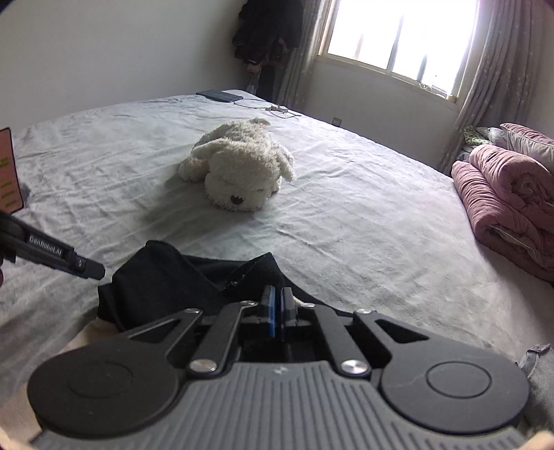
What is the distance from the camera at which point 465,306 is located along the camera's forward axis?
34.9cm

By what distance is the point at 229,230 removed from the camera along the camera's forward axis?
390 mm

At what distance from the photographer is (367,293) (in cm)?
34.1

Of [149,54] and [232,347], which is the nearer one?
[232,347]

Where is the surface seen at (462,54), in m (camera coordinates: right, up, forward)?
(1.633, 1.565, 1.440)

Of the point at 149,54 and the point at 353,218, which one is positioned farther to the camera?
the point at 149,54

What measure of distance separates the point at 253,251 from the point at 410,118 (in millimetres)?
2171

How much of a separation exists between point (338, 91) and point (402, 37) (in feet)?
2.875

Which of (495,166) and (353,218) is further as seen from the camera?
(495,166)

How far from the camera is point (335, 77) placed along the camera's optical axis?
2.059 m

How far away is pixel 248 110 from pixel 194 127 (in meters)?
0.468

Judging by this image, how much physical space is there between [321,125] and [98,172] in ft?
3.643

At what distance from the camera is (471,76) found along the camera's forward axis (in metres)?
1.407

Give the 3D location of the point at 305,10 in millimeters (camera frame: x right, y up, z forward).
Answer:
(249, 2024, 1724)

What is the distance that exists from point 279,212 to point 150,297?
28.4 cm

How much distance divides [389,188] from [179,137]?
0.634 meters

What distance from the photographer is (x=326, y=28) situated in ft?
6.203

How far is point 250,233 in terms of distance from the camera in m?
0.396

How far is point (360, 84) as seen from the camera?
1.988 metres

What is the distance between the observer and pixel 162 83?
159.4cm

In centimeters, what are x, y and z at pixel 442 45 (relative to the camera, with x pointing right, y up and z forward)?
(147.8, 166.3, 151.3)

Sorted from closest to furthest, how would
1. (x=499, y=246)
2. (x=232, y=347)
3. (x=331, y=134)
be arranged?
(x=232, y=347)
(x=499, y=246)
(x=331, y=134)

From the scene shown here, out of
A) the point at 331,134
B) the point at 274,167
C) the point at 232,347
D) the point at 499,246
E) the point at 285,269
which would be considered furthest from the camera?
the point at 331,134
